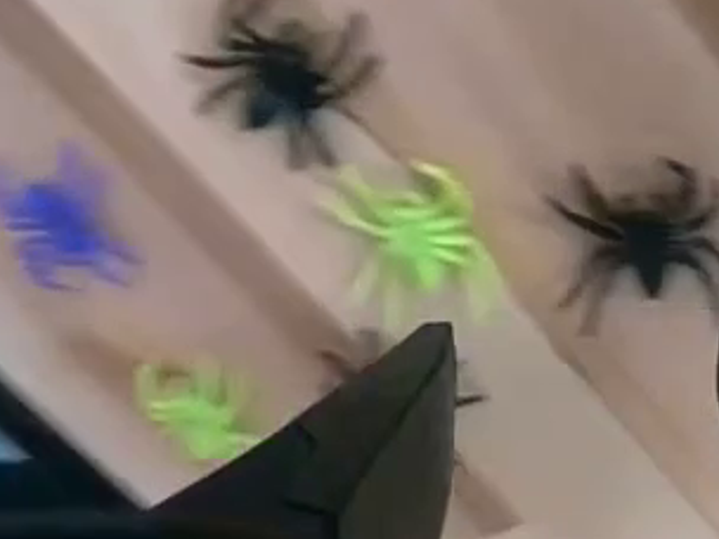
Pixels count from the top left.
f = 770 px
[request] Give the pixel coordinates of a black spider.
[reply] [646, 232]
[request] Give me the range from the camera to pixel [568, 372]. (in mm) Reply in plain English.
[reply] From the look of it, pixel [568, 372] is 139 millimetres from the camera.
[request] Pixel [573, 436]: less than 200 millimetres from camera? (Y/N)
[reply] Y
